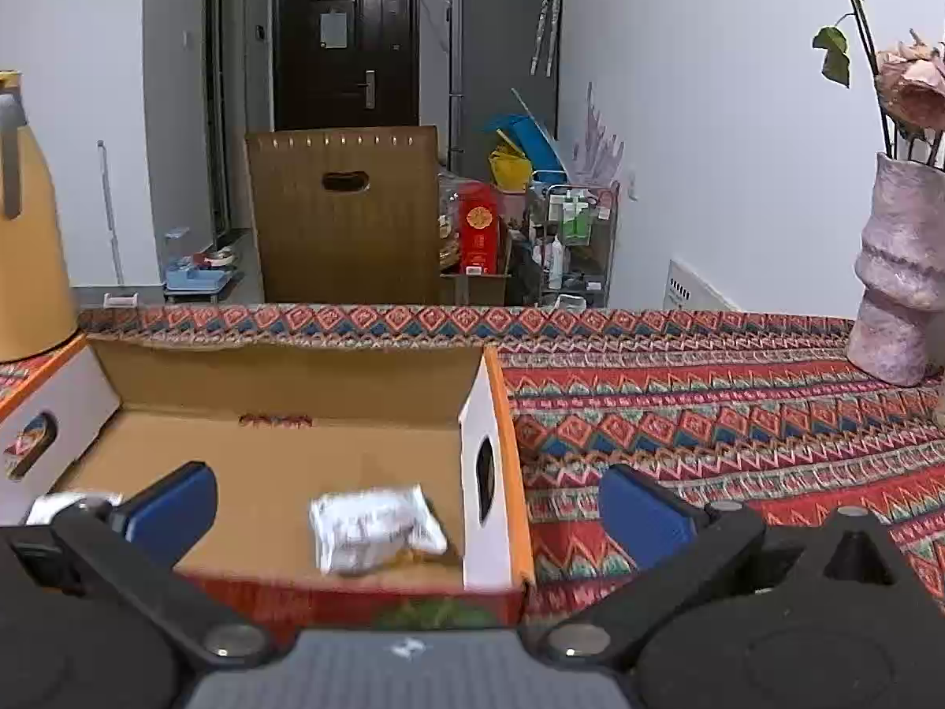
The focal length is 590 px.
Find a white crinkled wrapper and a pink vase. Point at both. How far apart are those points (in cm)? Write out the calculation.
White crinkled wrapper: pixel (362, 531), depth ~ 29.5 cm
Pink vase: pixel (909, 263), depth ~ 42.8 cm
Difference in the image plane ~ 55.5 cm
Depth difference = 42.8 - 29.5 = 13.3 cm
Distance = sqrt(difference in the image plane**2 + depth difference**2) = sqrt(55.5**2 + 13.3**2) = 57.1 cm
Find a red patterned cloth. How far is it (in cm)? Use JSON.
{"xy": [756, 409], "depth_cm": 45.1}
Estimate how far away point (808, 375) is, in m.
0.502
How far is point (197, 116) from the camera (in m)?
3.087
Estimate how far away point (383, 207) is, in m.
1.149
